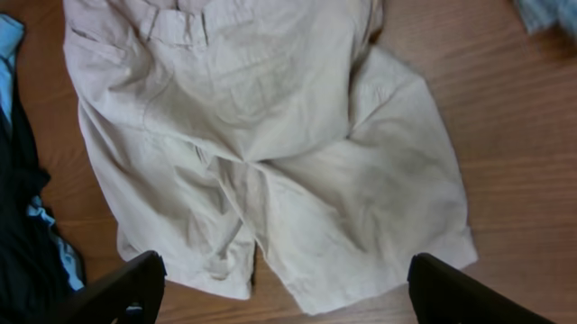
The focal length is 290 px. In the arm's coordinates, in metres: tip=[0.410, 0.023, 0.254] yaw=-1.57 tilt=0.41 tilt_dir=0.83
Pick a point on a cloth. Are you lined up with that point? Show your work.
Cloth: at (263, 130)
Where the gripper would land: (356, 157)
Gap right in the image ≈ -0.119 m
Gap up in the image ≈ 0.029 m
Image right, in the arm's axes = (cos(yaw), sin(yaw)) = (cos(-1.57), sin(-1.57)) = (0.001, -1.000)
Image up, in the arm's axes = (-sin(yaw), cos(yaw)) = (1.000, 0.001)
Move = gap right × image right + gap up × image up = -0.119 × (0.001, -1.000) + 0.029 × (1.000, 0.001) = (0.029, 0.119) m
New position = tip + move = (0.410, 0.023) + (0.029, 0.119) = (0.439, 0.142) m
Distance to move = √(0.029² + 0.119²) = 0.122 m
Lined up (within 0.02 m)? 0.122 ≥ 0.02, so no
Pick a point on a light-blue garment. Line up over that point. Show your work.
Light-blue garment: at (542, 18)
Where the gripper would land: (356, 157)
Gap right in the image ≈ 0.160 m
Gap up in the image ≈ 0.137 m
Image right, in the arm's axes = (cos(yaw), sin(yaw)) = (cos(-1.57), sin(-1.57)) = (0.001, -1.000)
Image up, in the arm's axes = (-sin(yaw), cos(yaw)) = (1.000, 0.001)
Move = gap right × image right + gap up × image up = 0.160 × (0.001, -1.000) + 0.137 × (1.000, 0.001) = (0.137, -0.160) m
New position = tip + move = (0.410, 0.023) + (0.137, -0.160) = (0.547, -0.137) m
Distance to move = √(0.137² + (-0.160)²) = 0.211 m
Lined up to begin with (within 0.02 m)? 0.211 ≥ 0.02, so no
